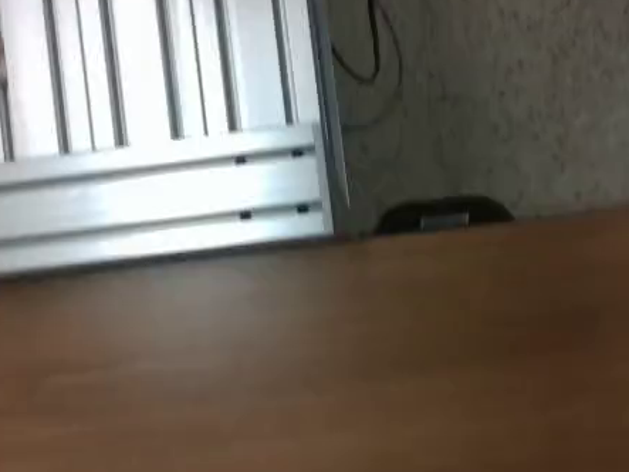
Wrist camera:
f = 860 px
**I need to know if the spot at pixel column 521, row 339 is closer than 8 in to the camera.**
No.

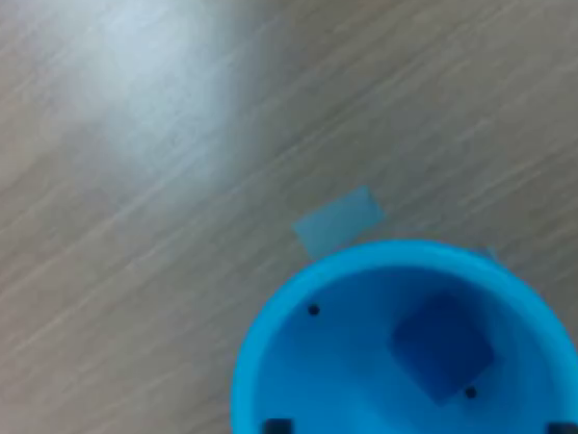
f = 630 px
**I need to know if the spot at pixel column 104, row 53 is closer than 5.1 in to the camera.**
No.

